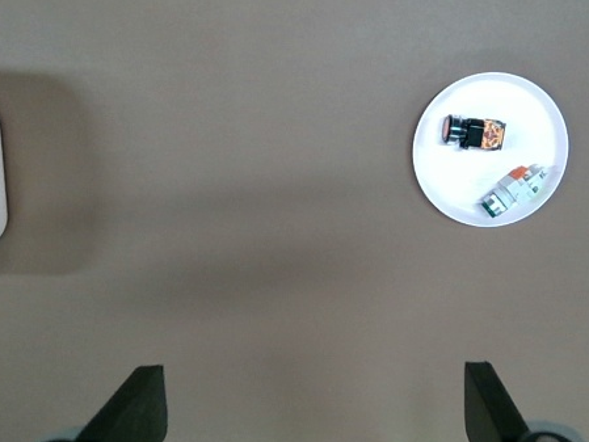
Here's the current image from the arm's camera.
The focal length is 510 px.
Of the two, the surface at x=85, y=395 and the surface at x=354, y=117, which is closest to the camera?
surface at x=354, y=117
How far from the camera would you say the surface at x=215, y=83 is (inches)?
24.2
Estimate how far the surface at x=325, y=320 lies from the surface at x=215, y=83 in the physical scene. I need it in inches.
13.0
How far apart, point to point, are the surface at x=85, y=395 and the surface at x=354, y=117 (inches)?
20.7
